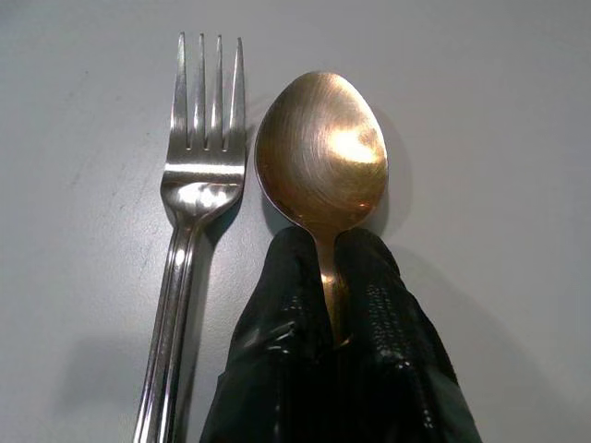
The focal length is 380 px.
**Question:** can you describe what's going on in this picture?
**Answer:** a shiny silver fork and a gold-toned spoon lie side by side on a plain light grey surface. two black gripper fingers reach in from the bottom, on either side of the spoon's handle.

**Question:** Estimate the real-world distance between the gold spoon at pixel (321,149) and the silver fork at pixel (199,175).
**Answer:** 38 millimeters

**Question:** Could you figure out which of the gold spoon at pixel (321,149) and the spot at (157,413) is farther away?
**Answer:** the gold spoon at pixel (321,149)

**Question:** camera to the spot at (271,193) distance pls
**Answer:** 108 millimeters

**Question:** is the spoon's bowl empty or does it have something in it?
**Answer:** the spoon's bowl is empty.

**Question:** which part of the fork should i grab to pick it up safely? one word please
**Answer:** handle

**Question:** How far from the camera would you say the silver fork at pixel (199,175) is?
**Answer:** 114 millimeters

